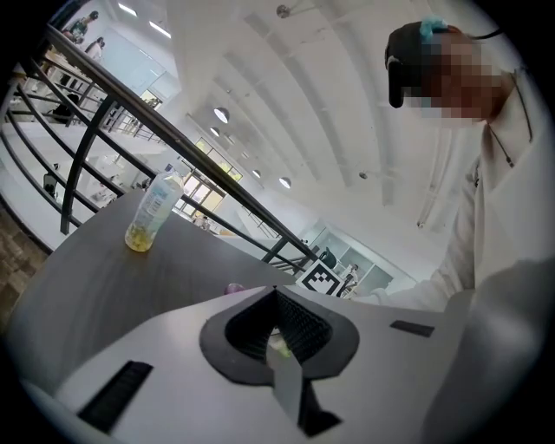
Estimate the distance from the camera to the spot at pixel column 220, row 131.
=> The spot at pixel column 220, row 131 sits about 5.1 m away.
Work out how far the spot at pixel column 265, row 131 is from the spot at pixel column 315, row 243.
=> ~4.8 m
What's the z-distance of the spot at pixel column 322, row 196 from the camera?
=> I'd say 4.8 m.
How far away does the spot at pixel column 364, row 232 sit from the point where this was shot?
=> About 3.3 m from the camera.
Range to the spot at pixel column 373, row 177?
=> Its depth is about 2.9 m.
Camera distance of the spot at pixel column 375, row 181?
=> The camera is 2.9 m from the spot at pixel column 375, row 181.
How far from the camera would you say the spot at pixel column 315, row 243 is?
=> Approximately 5.1 m.
